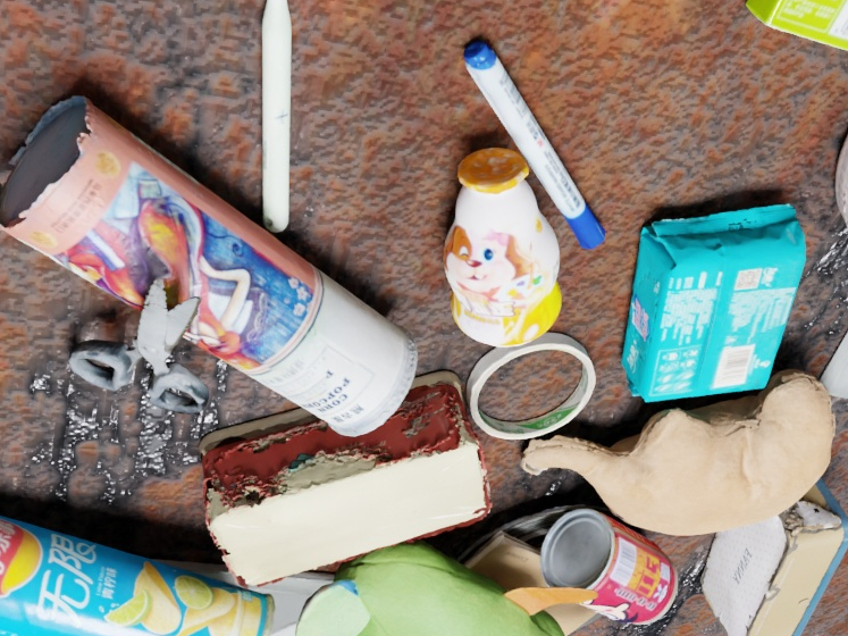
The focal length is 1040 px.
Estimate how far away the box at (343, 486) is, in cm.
64.7
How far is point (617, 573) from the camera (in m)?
0.739
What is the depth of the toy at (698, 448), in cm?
74.3
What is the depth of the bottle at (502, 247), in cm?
56.2
